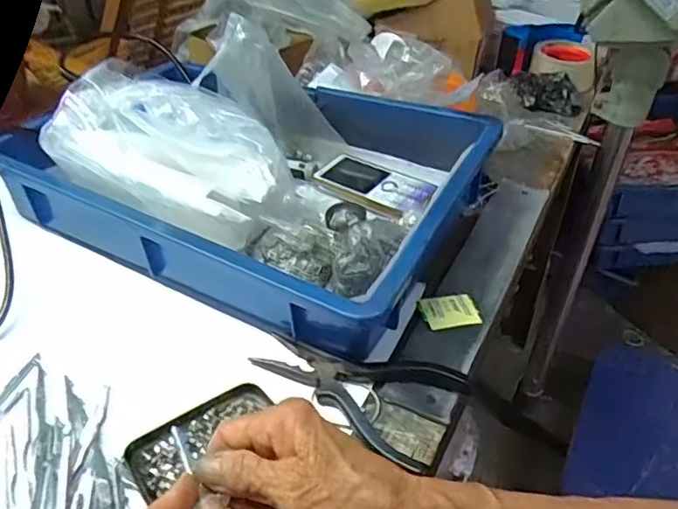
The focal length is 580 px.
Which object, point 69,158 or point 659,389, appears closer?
point 69,158

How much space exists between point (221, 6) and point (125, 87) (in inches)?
22.00

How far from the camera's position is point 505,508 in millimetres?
282

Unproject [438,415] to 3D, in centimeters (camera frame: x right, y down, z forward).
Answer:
(6.8, 11.1, 39.8)

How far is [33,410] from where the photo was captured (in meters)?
0.401

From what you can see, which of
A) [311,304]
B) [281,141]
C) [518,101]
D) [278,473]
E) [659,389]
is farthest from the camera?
[659,389]

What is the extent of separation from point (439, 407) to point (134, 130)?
33.8 cm

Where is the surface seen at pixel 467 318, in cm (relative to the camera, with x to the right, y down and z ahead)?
(10.5, 5.2, 47.3)

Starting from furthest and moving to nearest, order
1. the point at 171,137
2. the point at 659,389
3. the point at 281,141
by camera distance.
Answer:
the point at 659,389 → the point at 281,141 → the point at 171,137

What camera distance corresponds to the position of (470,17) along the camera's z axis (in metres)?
0.878

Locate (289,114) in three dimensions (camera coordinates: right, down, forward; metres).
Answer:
(-0.054, -0.152, 0.630)

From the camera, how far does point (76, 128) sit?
0.495 metres

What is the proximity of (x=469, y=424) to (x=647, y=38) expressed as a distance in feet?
2.638

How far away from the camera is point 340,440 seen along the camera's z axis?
283 mm

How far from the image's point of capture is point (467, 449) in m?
1.152

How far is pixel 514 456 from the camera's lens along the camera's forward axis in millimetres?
1177

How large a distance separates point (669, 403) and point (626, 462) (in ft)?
0.559

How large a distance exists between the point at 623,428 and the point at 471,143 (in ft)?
2.378

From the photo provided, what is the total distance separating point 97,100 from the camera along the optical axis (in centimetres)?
48.9

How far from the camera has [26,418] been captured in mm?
395

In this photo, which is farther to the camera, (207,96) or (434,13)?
(434,13)

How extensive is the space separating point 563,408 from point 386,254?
0.876m

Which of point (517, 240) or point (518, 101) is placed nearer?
point (517, 240)
